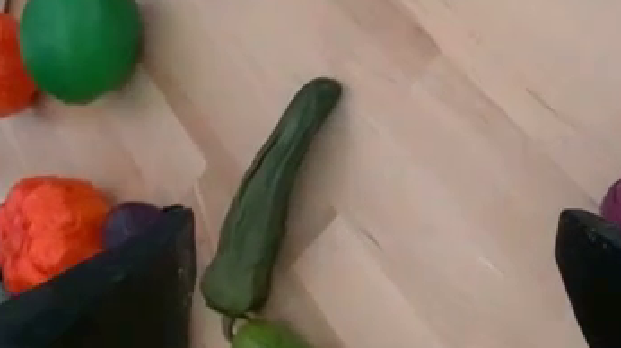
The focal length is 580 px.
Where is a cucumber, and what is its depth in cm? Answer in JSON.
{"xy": [237, 277], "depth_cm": 28.7}
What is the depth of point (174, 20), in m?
0.367
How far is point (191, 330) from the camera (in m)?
0.338
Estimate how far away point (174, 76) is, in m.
0.363
